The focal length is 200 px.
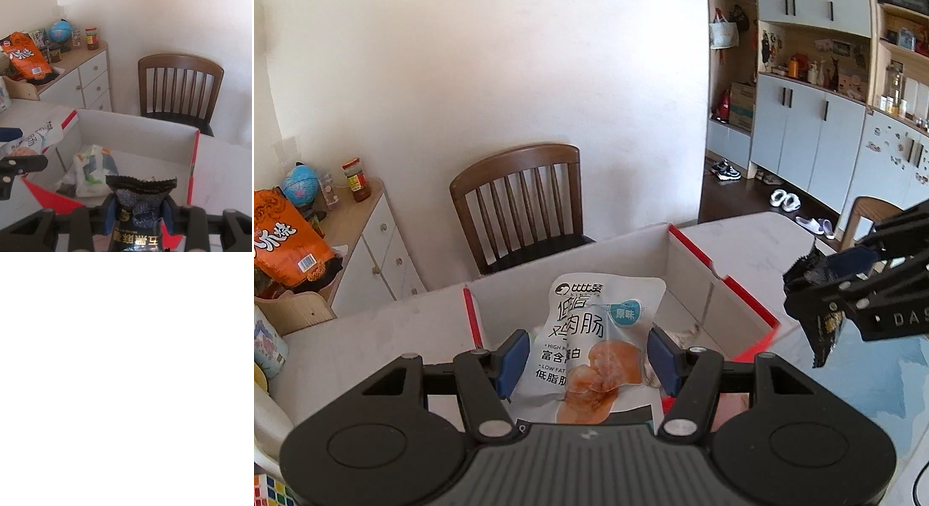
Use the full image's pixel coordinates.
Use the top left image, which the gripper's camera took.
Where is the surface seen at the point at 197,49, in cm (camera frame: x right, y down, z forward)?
(36.8, -41.3, 94.4)

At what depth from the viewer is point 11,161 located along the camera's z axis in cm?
15.8

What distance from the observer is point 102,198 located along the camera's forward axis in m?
0.362

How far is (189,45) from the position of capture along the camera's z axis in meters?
0.947

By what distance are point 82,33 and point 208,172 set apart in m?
1.108

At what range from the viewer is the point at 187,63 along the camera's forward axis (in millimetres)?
956

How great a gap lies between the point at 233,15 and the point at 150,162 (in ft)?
2.759

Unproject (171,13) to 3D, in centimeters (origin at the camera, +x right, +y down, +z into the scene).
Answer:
(22.1, -58.9, 87.7)

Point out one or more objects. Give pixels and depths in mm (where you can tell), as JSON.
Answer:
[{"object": "marble table", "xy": [250, 177], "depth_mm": 387}, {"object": "red box", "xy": [191, 160]}, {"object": "white-and-green bag", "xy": [91, 171], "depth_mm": 367}, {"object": "white drawer cabinet", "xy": [89, 81], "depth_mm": 1055}, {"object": "orange snack bag", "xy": [25, 54], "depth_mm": 650}, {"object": "black snack packet", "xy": [139, 209], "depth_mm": 123}]

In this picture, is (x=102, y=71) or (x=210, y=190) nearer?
(x=210, y=190)

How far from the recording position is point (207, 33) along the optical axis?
86.9 cm

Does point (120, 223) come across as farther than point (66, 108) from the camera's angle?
No

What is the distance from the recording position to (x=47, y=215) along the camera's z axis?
0.257 ft

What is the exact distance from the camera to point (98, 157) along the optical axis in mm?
385

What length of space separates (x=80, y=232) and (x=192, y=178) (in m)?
0.251

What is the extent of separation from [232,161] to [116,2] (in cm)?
98.3

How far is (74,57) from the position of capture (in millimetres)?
1020

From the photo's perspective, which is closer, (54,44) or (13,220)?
(13,220)
